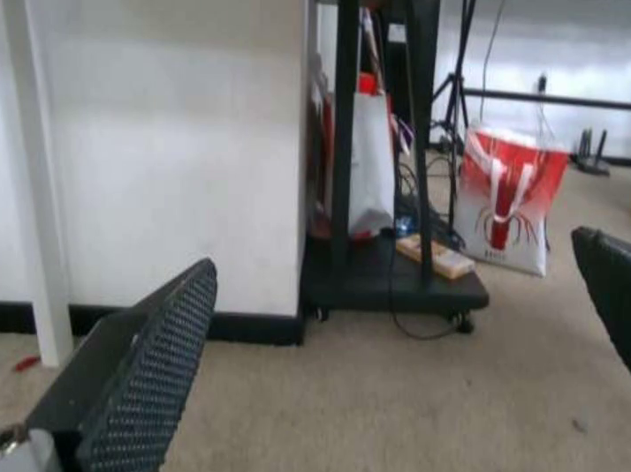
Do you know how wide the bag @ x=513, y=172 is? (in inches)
About 10.3 inches
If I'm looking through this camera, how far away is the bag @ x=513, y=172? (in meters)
About 1.246 meters
